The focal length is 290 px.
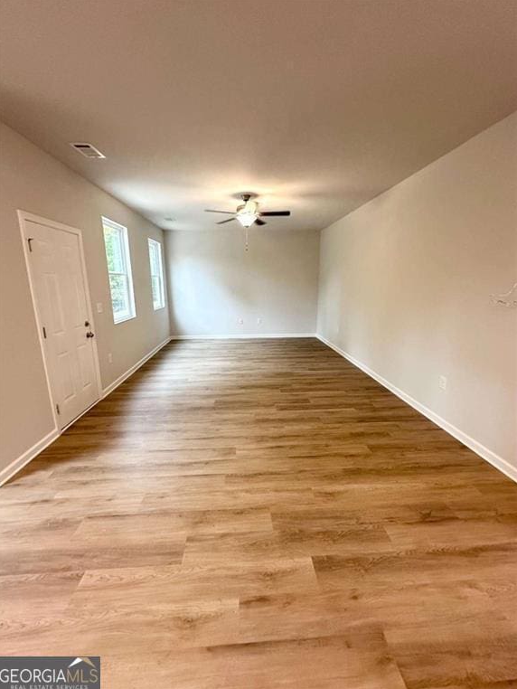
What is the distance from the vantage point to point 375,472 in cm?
223

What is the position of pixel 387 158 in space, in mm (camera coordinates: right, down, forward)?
(1261, -1820, 2823)

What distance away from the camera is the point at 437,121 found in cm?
217

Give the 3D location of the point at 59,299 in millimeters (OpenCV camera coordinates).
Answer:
(-1954, -440, 2822)

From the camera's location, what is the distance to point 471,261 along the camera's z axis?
2499 mm

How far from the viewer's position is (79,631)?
1221 mm

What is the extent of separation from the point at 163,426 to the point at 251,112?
110 inches

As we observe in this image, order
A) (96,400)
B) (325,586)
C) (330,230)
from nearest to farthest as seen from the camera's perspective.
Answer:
(325,586)
(96,400)
(330,230)

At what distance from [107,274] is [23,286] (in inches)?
63.1

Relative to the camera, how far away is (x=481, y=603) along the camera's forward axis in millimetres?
1328

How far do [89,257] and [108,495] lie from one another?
2.71 metres

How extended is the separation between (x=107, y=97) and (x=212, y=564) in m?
2.87

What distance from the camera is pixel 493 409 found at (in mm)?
2326

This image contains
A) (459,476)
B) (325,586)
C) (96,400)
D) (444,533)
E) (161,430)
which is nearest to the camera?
(325,586)

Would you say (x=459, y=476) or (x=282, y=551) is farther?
(x=459, y=476)

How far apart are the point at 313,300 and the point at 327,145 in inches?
189

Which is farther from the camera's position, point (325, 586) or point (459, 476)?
point (459, 476)

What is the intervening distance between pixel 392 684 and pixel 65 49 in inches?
125

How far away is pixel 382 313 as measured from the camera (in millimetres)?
4051

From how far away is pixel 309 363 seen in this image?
5.18 meters

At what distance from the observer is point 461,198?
102 inches

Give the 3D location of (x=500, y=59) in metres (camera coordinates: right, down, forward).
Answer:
(1.31, -1.55, 1.56)

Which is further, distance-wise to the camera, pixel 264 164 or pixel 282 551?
pixel 264 164
